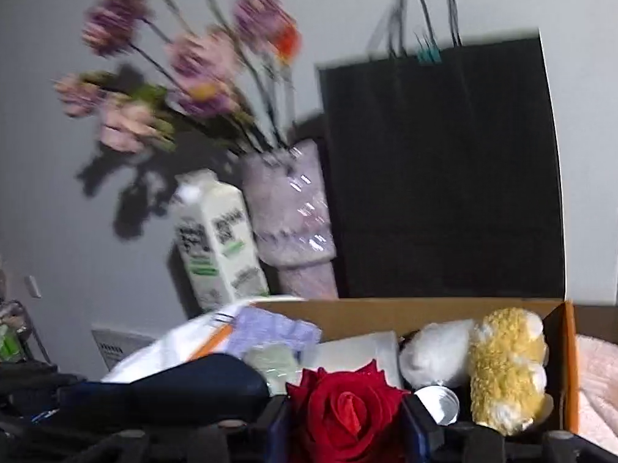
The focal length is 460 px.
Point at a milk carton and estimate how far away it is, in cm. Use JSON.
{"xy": [214, 236], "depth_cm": 53.5}
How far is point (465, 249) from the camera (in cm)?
45.4
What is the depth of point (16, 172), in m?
1.04
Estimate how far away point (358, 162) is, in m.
0.47
